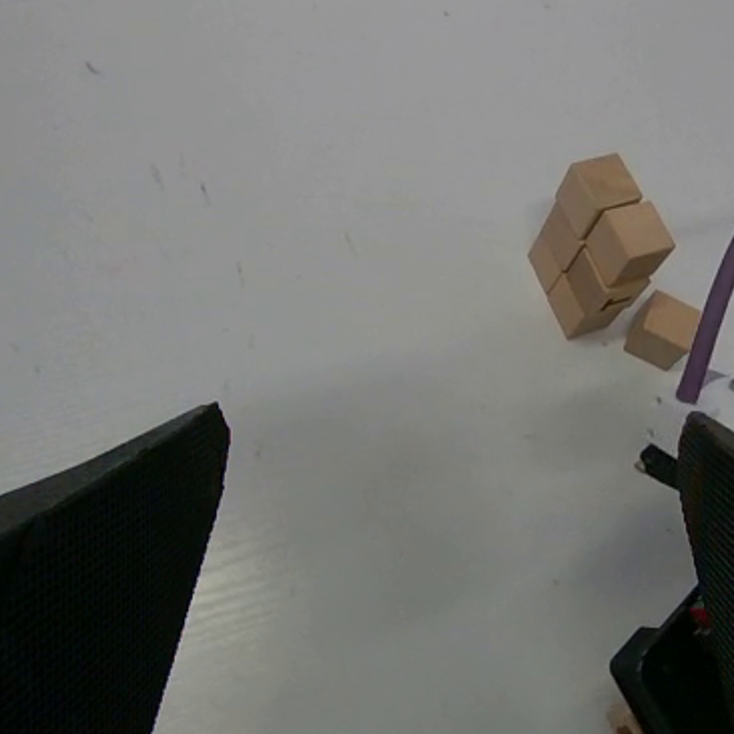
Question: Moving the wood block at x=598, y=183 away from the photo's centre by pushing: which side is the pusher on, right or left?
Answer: left

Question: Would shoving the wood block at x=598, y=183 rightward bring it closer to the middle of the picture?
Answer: no

